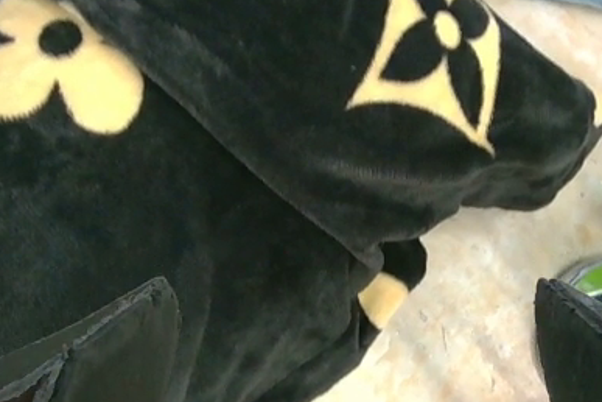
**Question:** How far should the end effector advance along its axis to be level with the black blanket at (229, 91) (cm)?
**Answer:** 16.6

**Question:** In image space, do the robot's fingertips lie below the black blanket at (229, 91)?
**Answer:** yes

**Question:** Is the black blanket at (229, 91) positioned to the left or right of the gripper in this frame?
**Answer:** left

